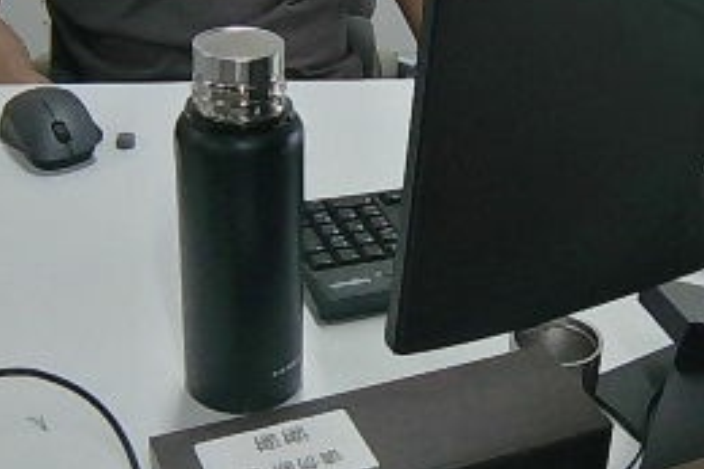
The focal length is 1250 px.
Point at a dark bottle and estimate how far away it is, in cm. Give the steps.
Pixel: (242, 136)
Edges: (180, 219), (296, 219)
Size in the image = 296 − 180 = 116 px
True size ≈ 6.3 cm
Depth = focal length × true size / size in the image = 1250 × 6.3 / 116 = 67.9 cm
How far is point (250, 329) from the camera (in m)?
0.72
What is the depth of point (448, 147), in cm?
53.7
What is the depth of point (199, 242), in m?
0.70
